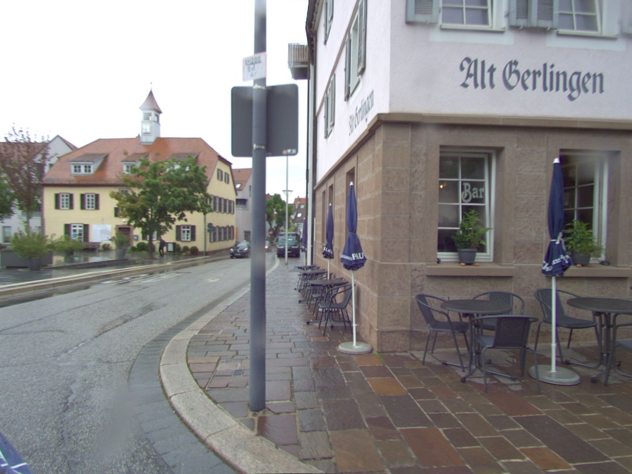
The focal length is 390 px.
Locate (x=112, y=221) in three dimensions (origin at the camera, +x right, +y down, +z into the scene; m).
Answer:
(-20.33, -1.50, 38.53)

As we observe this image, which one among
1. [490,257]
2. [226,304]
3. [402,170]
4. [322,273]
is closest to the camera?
[402,170]

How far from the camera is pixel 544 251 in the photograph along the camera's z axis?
5.08 metres

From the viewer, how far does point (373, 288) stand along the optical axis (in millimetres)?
5167

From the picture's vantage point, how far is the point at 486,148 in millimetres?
4960

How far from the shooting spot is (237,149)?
335 centimetres

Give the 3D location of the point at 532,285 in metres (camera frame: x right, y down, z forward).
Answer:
(2.72, 0.59, 5.07)

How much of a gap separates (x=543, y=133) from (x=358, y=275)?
3014mm

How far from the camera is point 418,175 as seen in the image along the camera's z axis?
490 centimetres

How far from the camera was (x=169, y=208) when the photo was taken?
28159 millimetres

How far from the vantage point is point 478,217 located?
16.9 ft

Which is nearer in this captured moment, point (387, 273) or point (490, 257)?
point (387, 273)

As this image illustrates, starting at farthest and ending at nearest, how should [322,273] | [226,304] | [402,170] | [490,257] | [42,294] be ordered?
[42,294] → [322,273] → [226,304] → [490,257] → [402,170]

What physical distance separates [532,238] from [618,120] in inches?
73.7

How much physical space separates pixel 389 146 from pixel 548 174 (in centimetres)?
206

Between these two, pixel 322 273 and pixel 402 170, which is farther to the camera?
pixel 322 273

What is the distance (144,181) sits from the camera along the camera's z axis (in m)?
32.6

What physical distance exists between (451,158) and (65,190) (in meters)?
42.9

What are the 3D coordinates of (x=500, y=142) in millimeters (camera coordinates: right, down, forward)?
(2276, -1135, 4978)

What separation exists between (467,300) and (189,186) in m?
28.4

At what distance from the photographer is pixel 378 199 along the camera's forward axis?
16.6ft

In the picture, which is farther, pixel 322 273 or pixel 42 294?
pixel 42 294

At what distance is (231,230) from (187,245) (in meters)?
10.5
